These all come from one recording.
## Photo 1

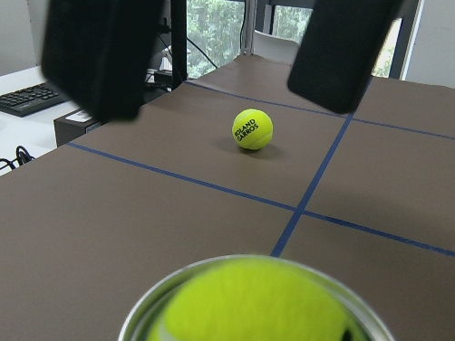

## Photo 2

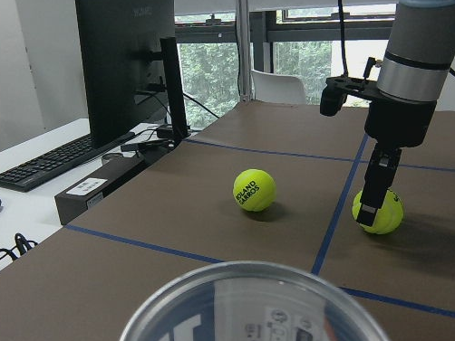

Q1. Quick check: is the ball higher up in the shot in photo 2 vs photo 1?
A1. no

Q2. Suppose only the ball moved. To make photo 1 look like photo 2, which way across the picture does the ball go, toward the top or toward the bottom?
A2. toward the bottom

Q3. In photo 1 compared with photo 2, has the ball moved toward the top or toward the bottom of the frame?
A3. toward the top

